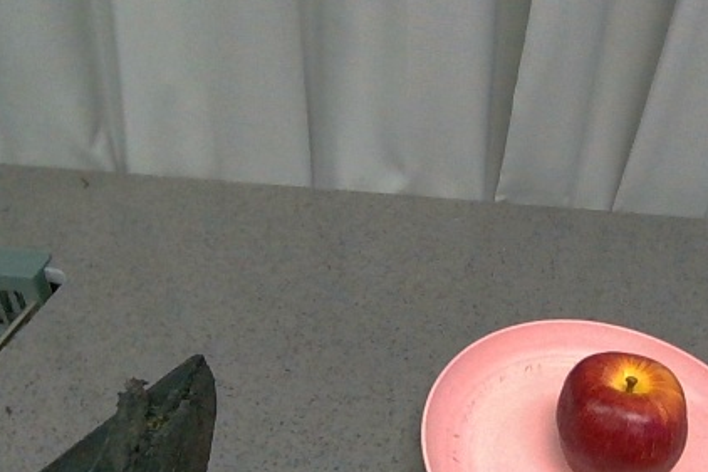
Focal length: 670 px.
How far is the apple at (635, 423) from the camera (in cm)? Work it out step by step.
True size ~ 7.3 cm
Edges: (557, 423), (687, 423)
Apparent size = 687 - 557 = 130 px
Depth = focal length * true size / apparent size = 670 * 7.3 / 130 = 37.6 cm
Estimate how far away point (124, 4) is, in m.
0.658
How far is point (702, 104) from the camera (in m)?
0.655
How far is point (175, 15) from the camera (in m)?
0.661
